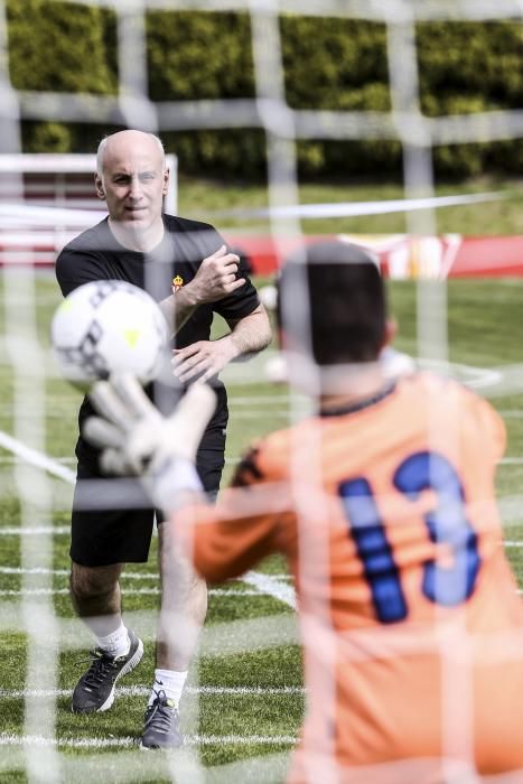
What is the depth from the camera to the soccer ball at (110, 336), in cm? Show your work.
Edges: (50, 336), (169, 336)
Real span parallel to the image plane: about 26.6 cm
Span in the image = 169 - 50 = 119 px
Focal length: about 2840 px
Depth = focal length * real span / span in the image = 2840 * 26.6 / 119 = 634.8 cm
